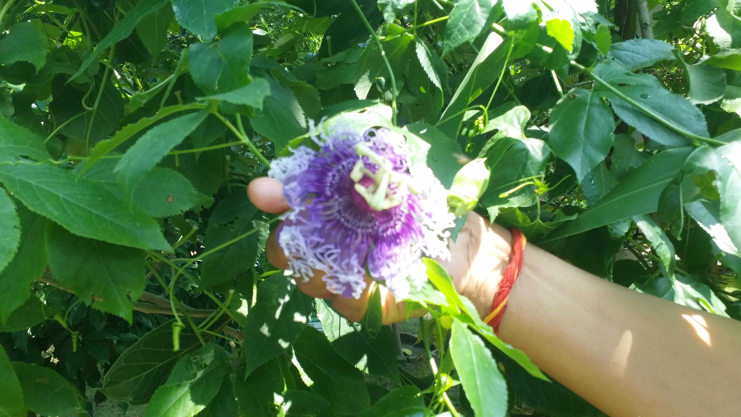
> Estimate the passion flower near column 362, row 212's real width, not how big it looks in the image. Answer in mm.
Close to 96 millimetres.
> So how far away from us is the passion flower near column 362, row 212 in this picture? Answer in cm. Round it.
Estimated at 30 centimetres.
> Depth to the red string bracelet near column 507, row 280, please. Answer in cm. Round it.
Looks like 38 centimetres.
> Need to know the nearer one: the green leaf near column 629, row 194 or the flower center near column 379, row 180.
It looks like the flower center is nearer.
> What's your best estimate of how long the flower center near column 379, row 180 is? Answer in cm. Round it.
Around 3 centimetres long.
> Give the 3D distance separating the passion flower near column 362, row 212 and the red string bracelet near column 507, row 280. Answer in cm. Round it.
I get 12 centimetres.
